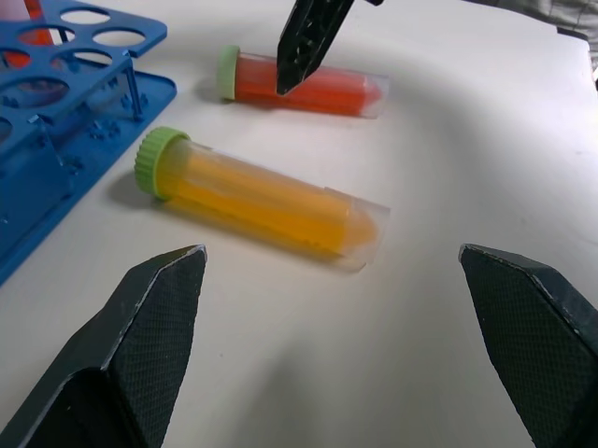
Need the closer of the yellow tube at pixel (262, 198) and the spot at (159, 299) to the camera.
The spot at (159, 299).

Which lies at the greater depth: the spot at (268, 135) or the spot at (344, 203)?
The spot at (268, 135).

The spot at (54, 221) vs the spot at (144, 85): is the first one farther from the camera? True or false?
False.

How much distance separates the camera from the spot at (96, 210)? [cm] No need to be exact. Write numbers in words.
Eighteen centimetres.

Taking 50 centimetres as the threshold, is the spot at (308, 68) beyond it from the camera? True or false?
False.

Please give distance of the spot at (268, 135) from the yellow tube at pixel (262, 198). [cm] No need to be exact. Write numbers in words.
Eight centimetres.

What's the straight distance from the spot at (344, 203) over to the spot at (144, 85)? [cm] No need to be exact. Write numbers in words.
Seventeen centimetres.

